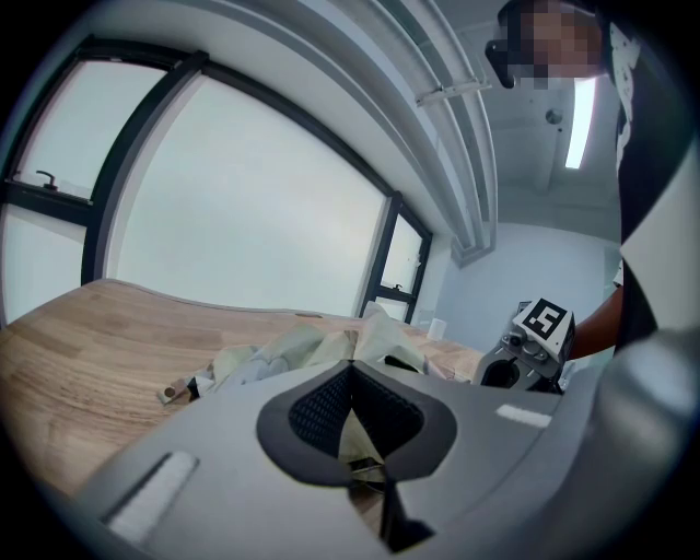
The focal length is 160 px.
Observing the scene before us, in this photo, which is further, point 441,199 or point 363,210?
point 441,199

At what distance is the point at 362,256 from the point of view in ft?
4.315

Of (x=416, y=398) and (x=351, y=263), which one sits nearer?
(x=416, y=398)

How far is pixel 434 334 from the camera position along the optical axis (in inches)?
29.01

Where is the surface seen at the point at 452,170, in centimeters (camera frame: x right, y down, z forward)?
(83.5, -87.4, 107.0)

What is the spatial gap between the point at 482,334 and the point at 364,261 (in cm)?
213.2

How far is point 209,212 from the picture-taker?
605 mm

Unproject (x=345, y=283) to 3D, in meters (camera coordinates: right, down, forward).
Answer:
(-0.033, 0.050, 1.251)

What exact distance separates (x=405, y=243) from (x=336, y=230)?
33.45 inches

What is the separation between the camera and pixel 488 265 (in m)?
2.062

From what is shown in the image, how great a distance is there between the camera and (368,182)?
47.17 inches

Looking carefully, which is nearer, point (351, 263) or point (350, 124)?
point (350, 124)

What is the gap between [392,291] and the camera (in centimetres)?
158.2

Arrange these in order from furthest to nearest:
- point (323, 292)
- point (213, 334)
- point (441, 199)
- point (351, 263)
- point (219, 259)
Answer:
point (441, 199) > point (351, 263) > point (323, 292) > point (219, 259) > point (213, 334)

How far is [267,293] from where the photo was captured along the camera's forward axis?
34.69 inches

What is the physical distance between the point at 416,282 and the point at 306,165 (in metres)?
1.665

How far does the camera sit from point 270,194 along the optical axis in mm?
778

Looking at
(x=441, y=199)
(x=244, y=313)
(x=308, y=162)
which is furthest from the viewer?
(x=441, y=199)

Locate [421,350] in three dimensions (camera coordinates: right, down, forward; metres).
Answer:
(0.263, 0.267, 0.542)

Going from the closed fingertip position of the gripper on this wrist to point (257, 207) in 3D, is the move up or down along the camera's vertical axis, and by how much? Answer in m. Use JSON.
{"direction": "up", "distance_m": 0.418}

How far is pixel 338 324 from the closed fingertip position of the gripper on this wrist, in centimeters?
53.7

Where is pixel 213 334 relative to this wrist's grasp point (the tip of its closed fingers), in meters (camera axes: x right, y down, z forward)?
(-0.281, 0.061, 0.157)

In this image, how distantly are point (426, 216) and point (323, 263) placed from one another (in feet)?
3.947

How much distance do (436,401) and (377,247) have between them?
1.338 metres

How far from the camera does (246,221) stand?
73.3 cm

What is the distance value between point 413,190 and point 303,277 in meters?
1.114

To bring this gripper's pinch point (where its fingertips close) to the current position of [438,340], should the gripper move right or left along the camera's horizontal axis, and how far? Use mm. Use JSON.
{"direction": "right", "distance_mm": 431}
